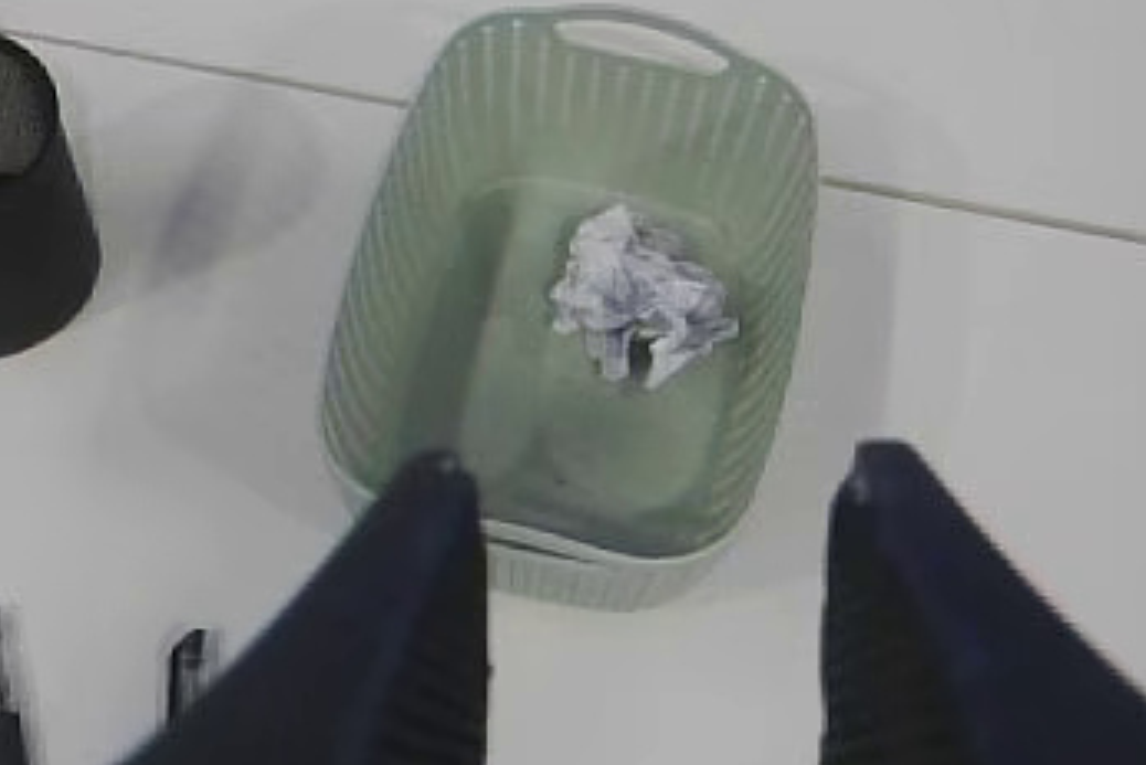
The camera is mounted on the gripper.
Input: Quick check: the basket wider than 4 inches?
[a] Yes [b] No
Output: a
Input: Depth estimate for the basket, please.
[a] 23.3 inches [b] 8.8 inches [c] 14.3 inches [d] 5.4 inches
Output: a
